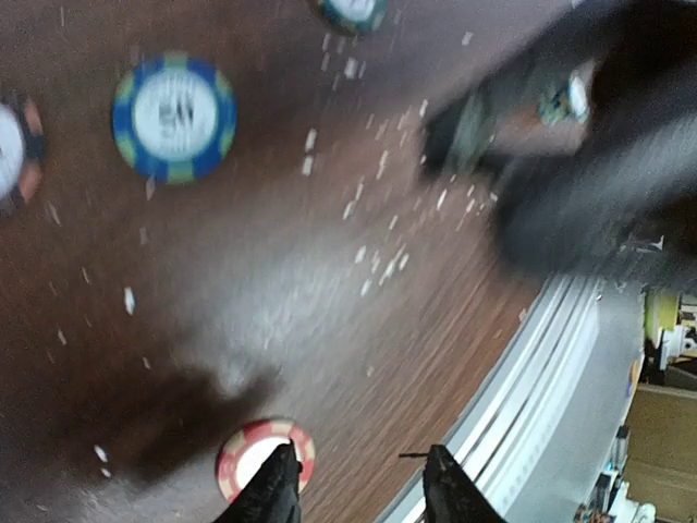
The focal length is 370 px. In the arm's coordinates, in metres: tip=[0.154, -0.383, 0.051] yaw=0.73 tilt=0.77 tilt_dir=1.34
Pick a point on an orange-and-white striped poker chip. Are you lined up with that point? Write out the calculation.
Orange-and-white striped poker chip: at (251, 447)
Going straight down, the gripper lands at: (288, 414)
Offset right in the picture ≈ -0.017 m
Offset up in the picture ≈ -0.008 m
Picture right, in the arm's axes = (cos(yaw), sin(yaw)) = (cos(0.73), sin(0.73)) = (0.745, 0.667)
Picture up, in the arm's axes = (-sin(yaw), cos(yaw)) = (-0.667, 0.745)
Move = offset right × picture right + offset up × picture up = -0.017 × (0.745, 0.667) + (-0.008) × (-0.667, 0.745) = (-0.007, -0.017) m
Goal = tip + move = (0.154, -0.383) + (-0.007, -0.017) = (0.147, -0.400) m
Distance to move = √((-0.007)² + (-0.017)²) = 0.018 m
Lined up (within 0.02 m)? 0.018 < 0.02, so yes
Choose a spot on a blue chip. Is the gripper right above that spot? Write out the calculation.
Blue chip: at (175, 108)
Going straight down, the gripper lands at: (288, 414)
Offset right in the picture ≈ -0.043 m
Offset up in the picture ≈ 0.102 m
Picture right, in the arm's axes = (cos(yaw), sin(yaw)) = (cos(0.73), sin(0.73)) = (0.745, 0.667)
Picture up, in the arm's axes = (-sin(yaw), cos(yaw)) = (-0.667, 0.745)
Move = offset right × picture right + offset up × picture up = -0.043 × (0.745, 0.667) + 0.102 × (-0.667, 0.745) = (-0.100, 0.047) m
Goal = tip + move = (0.154, -0.383) + (-0.100, 0.047) = (0.054, -0.336) m
Distance to move = √((-0.100)² + 0.047²) = 0.110 m
Lined up (within 0.02 m)? 0.110 ≥ 0.02, so no
